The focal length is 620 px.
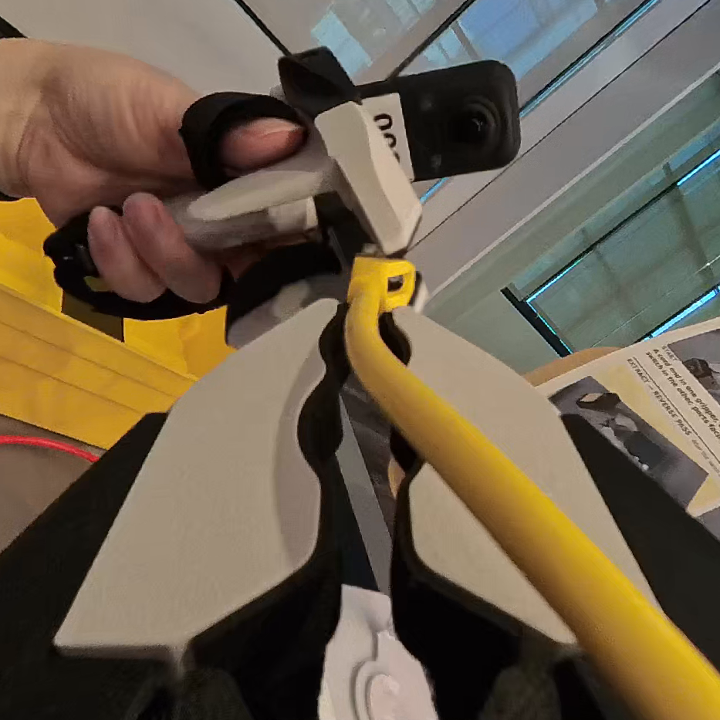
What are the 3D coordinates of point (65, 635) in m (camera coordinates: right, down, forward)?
(-0.031, 0.029, 0.066)

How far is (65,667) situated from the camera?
0.064 m

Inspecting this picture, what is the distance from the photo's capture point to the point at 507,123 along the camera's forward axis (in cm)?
26.2

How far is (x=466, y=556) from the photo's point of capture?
0.241ft

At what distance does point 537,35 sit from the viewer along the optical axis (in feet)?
10.490

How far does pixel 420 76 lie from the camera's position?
0.260 metres

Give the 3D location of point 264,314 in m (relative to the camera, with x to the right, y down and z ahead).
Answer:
(-0.031, -0.015, 0.202)

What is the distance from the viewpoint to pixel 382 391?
9.0 cm

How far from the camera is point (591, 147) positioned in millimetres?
3337

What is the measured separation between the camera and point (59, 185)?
0.242m

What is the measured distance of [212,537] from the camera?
0.077 meters
